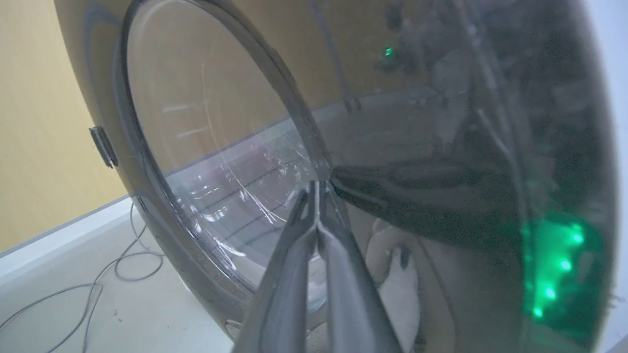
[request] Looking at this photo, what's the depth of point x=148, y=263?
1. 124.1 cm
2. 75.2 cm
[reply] 2
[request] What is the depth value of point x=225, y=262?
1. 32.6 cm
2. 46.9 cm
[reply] 1
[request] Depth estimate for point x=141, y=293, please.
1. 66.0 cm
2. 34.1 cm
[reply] 1
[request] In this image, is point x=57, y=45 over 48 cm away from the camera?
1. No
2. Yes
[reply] 2
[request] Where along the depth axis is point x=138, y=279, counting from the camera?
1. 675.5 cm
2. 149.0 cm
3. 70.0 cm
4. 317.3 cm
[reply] 3
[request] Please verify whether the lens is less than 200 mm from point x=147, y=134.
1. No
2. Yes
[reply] 1
